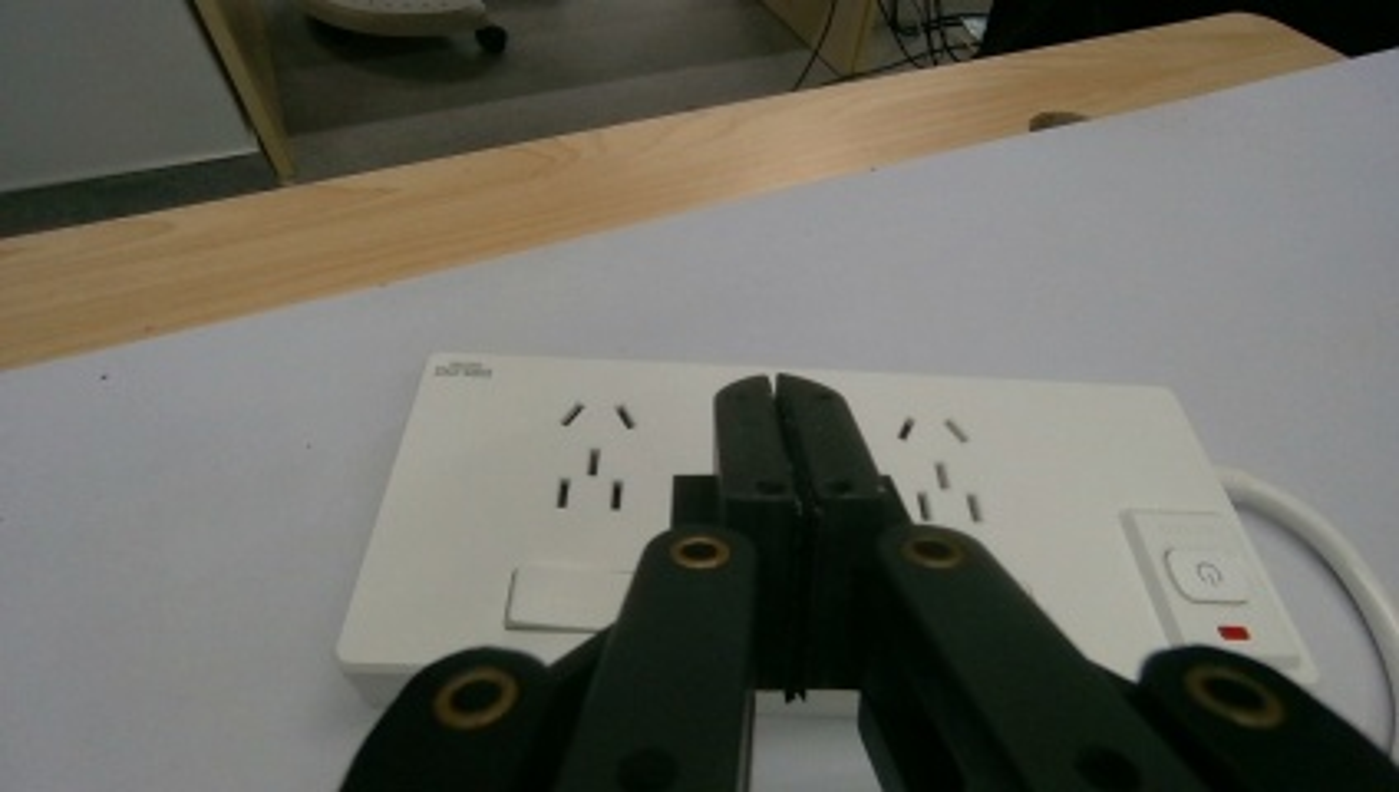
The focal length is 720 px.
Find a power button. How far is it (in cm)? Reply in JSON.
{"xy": [1205, 569], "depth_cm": 16.8}
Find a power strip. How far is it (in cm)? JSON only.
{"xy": [1060, 470], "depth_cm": 18.5}
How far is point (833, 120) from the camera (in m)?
0.365
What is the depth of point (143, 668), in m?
0.163
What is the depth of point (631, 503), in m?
0.170
